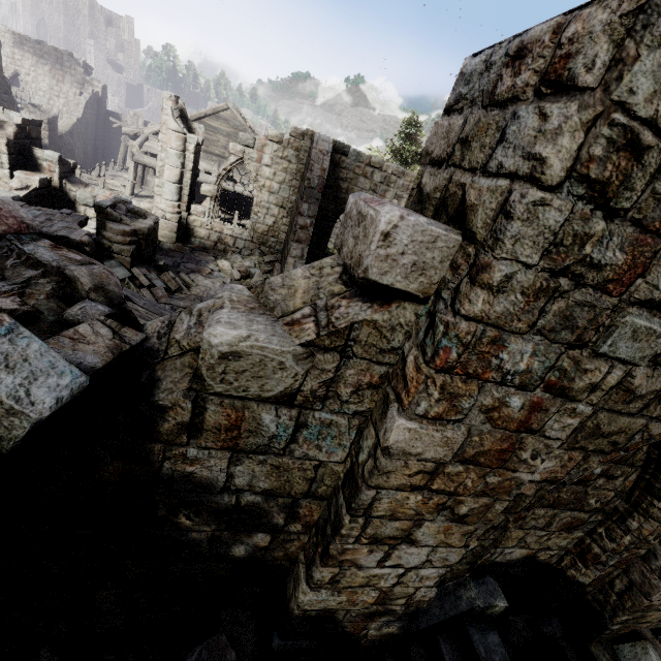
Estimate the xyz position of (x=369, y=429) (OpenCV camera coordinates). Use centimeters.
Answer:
(27, 70, 234)

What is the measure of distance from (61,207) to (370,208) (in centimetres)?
1688

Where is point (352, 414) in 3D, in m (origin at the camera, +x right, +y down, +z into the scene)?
(0.16, 0.60, 2.36)

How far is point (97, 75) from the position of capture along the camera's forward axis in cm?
6875

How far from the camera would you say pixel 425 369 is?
1847mm

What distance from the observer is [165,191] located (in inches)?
531

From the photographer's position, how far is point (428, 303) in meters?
1.97

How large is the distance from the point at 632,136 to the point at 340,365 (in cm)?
173

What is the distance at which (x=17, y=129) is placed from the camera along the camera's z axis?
39.0ft

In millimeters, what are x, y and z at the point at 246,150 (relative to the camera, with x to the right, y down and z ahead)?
(-3484, -7460, 13680)

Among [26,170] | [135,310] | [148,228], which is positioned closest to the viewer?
[135,310]

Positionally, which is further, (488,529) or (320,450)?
(488,529)

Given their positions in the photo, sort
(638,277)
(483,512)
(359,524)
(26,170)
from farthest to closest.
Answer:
(26,170)
(483,512)
(359,524)
(638,277)

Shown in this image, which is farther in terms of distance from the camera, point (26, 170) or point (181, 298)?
point (26, 170)

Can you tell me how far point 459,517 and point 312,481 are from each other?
3.90ft

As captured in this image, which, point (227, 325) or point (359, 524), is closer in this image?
point (227, 325)

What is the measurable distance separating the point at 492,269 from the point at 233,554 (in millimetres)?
3157

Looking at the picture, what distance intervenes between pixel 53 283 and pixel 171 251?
12721 mm

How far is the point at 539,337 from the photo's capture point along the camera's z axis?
1.81 metres

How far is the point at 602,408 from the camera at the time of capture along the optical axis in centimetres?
276

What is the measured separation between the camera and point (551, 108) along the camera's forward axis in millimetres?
1385

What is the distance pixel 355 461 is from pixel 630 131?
232cm

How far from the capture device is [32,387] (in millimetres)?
1369
